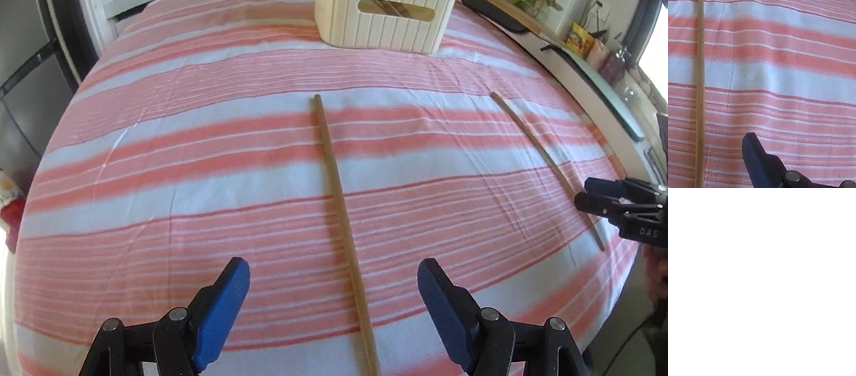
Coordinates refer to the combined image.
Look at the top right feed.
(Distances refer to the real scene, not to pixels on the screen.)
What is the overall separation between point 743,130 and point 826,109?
71 millimetres

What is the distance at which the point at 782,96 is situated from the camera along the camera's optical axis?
161 mm

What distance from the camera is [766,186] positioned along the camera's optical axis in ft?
0.268

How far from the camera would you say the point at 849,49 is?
0.201 metres

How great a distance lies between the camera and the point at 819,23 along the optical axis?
0.212 m

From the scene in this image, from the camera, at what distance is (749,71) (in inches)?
6.56

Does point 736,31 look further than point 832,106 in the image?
Yes

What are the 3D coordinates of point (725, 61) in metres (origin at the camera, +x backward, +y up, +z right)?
(-0.168, 0.027, -0.030)

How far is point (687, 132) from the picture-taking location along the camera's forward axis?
0.134 metres

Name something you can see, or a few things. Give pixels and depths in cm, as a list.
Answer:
- chopstick (700, 117): 14.2 cm

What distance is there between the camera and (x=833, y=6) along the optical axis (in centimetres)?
23.4

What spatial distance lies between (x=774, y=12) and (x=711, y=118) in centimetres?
13.2

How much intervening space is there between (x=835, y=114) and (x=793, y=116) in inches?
1.51

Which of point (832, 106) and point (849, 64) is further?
point (849, 64)

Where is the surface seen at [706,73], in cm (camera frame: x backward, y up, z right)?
(-16.0, 1.7, -4.5)

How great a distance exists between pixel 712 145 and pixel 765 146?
36 mm

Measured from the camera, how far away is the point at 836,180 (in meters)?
0.137

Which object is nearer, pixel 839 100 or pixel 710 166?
pixel 710 166
